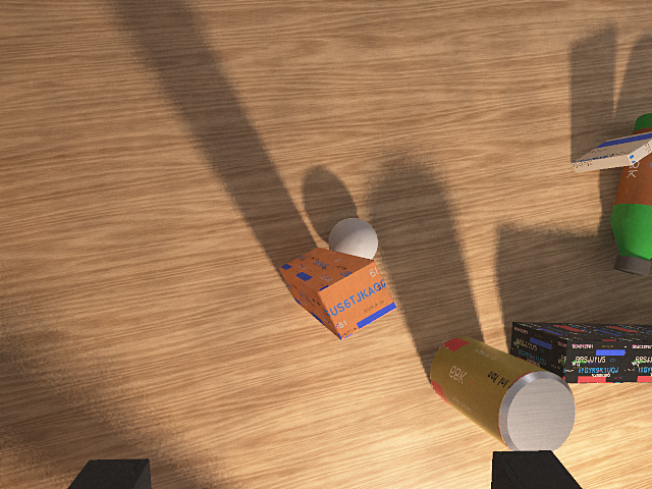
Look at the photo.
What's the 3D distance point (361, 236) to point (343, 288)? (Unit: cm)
About 12.1 centimetres.
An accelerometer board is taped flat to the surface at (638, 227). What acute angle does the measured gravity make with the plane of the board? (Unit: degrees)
About 33°.
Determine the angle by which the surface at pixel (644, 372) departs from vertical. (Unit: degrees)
About 90°.
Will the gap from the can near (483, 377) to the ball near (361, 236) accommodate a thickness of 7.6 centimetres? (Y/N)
Y.
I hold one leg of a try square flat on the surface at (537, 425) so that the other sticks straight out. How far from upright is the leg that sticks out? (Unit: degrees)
About 0°.
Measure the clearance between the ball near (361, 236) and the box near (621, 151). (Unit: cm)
About 22.8 centimetres.
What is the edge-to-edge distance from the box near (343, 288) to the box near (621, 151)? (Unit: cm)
About 27.2 centimetres.
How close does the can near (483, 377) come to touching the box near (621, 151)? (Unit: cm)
About 19.8 centimetres.
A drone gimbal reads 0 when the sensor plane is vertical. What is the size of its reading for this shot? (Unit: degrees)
About 76°.
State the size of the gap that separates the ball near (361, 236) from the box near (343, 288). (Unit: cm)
About 0.4 centimetres.
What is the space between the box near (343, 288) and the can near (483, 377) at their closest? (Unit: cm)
About 12.2 centimetres.
